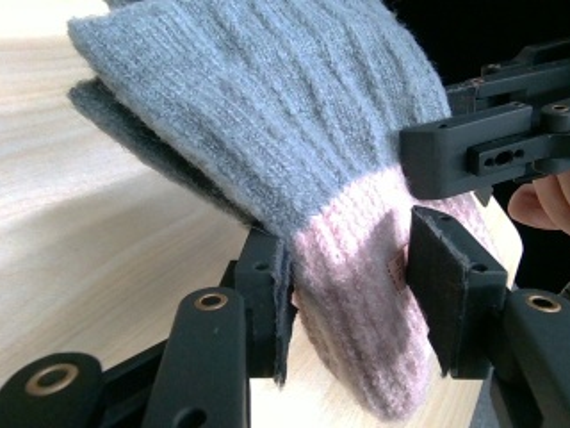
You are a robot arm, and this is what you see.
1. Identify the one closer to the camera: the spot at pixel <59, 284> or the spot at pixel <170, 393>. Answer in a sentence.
Of the spot at pixel <59, 284> and the spot at pixel <170, 393>, nearest the camera position is the spot at pixel <170, 393>.
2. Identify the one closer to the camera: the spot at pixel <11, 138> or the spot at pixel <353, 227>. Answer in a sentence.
Of the spot at pixel <11, 138> and the spot at pixel <353, 227>, nearest the camera position is the spot at pixel <353, 227>.
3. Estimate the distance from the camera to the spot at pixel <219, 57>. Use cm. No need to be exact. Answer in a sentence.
From where the picture was taken, the spot at pixel <219, 57> is about 9 centimeters away.
